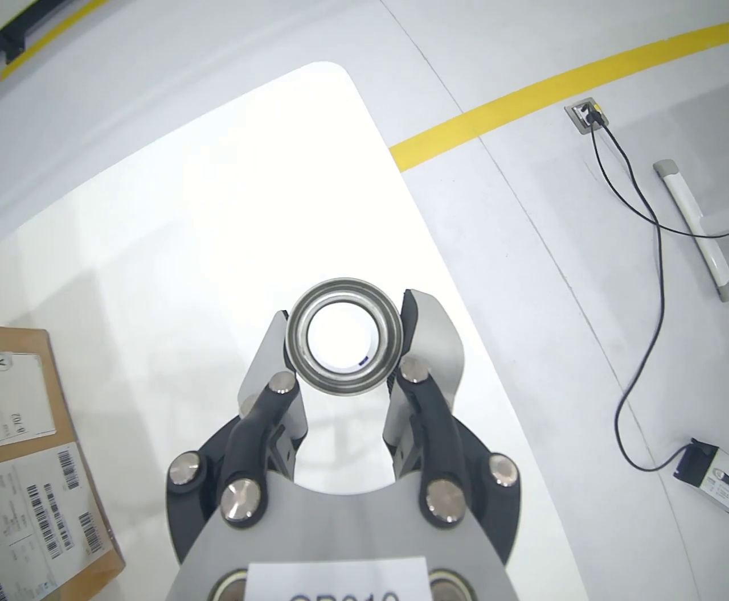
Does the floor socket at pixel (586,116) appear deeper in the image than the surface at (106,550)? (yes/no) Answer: Yes
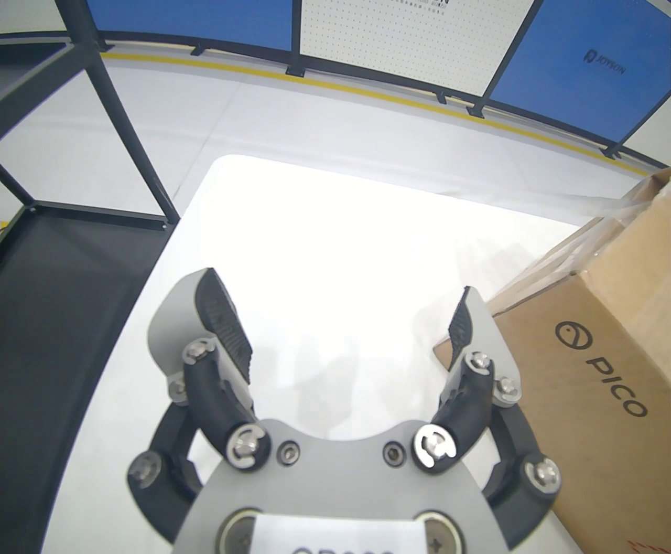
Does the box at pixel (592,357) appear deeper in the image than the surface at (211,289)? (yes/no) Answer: Yes
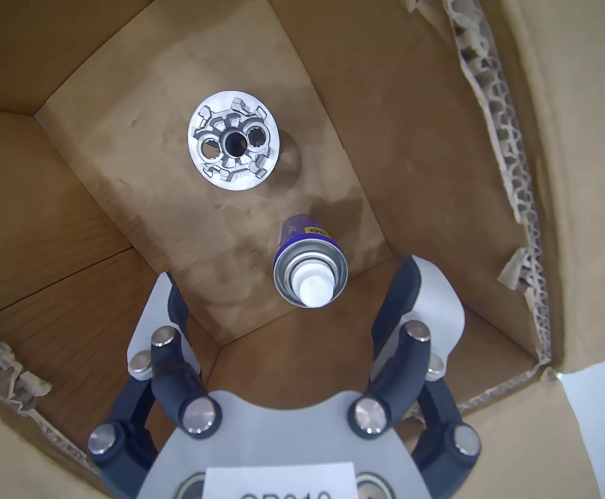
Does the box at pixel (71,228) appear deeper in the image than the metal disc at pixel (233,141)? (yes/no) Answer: Yes
